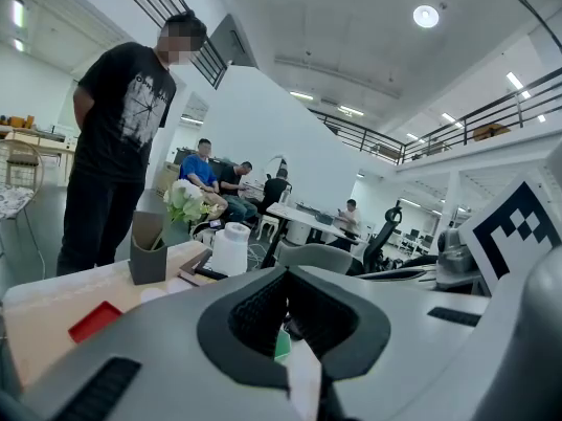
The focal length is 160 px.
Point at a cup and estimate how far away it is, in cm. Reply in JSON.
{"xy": [230, 249], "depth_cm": 39.1}
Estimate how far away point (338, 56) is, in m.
4.087
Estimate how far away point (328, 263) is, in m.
0.747
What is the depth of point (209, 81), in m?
3.177
